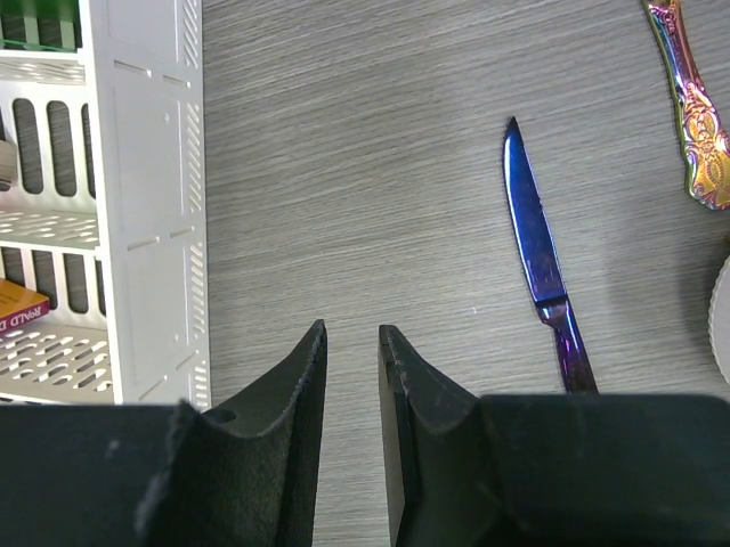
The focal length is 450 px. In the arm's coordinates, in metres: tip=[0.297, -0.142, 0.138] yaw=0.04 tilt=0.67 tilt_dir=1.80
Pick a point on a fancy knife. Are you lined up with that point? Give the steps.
Fancy knife: at (703, 137)
Where the gripper would land if lowered vertically: (388, 262)
Offset right in the picture ≈ 0.161 m
Offset up in the picture ≈ 0.071 m
Picture right, in the arm's axes = (cos(yaw), sin(yaw)) = (cos(0.04), sin(0.04)) = (0.999, 0.040)
Picture up, in the arm's axes = (-sin(yaw), cos(yaw)) = (-0.040, 0.999)
Move = offset right · picture right + offset up · picture up = 0.161 · (0.999, 0.040) + 0.071 · (-0.040, 0.999) = (0.158, 0.077) m
Target = tip + move = (0.297, -0.142) + (0.158, 0.077) = (0.455, -0.065) m
Distance to move = √(0.158² + 0.077²) = 0.176 m
Lined up (within 0.02 m)? 0.176 ≥ 0.02, so no
